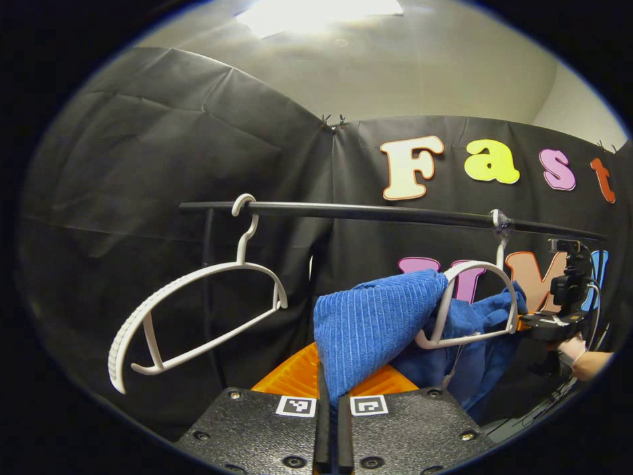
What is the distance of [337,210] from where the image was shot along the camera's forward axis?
8.77 inches

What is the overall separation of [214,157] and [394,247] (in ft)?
2.149

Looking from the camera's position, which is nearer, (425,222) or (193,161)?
(425,222)

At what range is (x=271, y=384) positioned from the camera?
3.02 inches

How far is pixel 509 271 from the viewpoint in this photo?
464 mm

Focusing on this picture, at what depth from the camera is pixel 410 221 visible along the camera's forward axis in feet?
0.698

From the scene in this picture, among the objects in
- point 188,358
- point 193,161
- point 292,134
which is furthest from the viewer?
point 292,134

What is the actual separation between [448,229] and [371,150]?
1.601ft

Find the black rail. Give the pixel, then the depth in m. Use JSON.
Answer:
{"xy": [374, 212], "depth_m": 0.217}

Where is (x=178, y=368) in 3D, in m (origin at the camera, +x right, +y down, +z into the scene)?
(-0.382, 0.388, 0.374)

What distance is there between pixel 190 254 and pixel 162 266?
3.26 inches

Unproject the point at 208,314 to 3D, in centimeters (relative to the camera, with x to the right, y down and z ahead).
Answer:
(-13.7, 10.7, 22.9)

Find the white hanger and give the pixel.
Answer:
(474, 304)

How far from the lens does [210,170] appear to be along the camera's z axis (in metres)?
0.482

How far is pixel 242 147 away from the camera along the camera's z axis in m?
0.556

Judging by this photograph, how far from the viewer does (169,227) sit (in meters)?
0.404

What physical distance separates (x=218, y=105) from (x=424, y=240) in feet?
2.703

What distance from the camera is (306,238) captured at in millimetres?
761

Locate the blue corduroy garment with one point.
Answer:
(367,324)

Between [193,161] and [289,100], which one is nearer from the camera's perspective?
[193,161]
